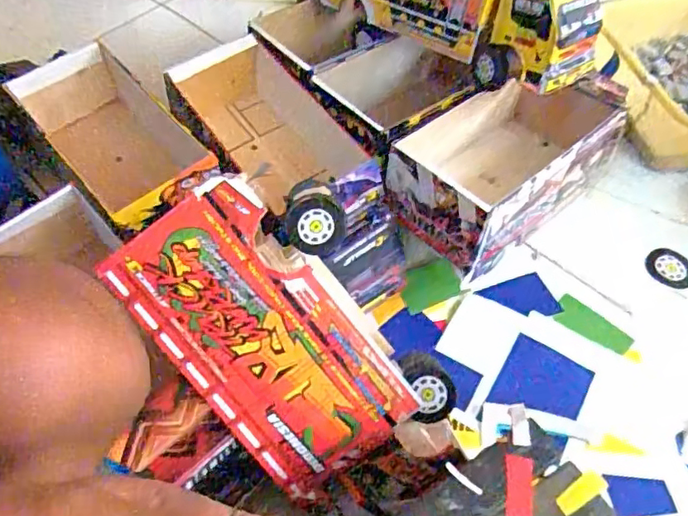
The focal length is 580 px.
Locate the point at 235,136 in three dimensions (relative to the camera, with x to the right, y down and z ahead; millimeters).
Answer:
(-146, -163, 765)

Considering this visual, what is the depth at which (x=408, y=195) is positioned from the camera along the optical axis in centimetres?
61.3

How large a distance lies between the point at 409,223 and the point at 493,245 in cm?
8.9

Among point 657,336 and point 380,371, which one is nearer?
point 380,371

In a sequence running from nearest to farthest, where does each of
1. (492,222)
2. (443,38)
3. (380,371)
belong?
(380,371) < (492,222) < (443,38)

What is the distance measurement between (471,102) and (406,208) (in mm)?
143

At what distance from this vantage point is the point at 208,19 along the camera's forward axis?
109.6 cm

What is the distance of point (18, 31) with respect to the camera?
1.138 metres

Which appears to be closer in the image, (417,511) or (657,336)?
(417,511)

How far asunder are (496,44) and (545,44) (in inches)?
2.07

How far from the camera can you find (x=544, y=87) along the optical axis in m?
0.602

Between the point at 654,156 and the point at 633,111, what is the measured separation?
0.232 ft

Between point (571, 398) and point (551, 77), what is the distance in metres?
0.335

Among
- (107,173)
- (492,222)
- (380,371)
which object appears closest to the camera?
(380,371)

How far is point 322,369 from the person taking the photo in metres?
0.473

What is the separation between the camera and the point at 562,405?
0.634 metres

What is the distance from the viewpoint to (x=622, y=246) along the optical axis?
0.753 meters

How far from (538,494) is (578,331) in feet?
1.069

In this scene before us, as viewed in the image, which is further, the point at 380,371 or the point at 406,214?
the point at 406,214

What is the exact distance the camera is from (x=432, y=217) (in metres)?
0.606

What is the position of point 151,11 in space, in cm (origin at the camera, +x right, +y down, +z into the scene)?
(-37.8, -48.6, 110.0)

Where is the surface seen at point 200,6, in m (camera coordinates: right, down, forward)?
(-0.278, -0.488, 1.089)

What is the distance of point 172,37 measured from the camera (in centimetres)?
112.3
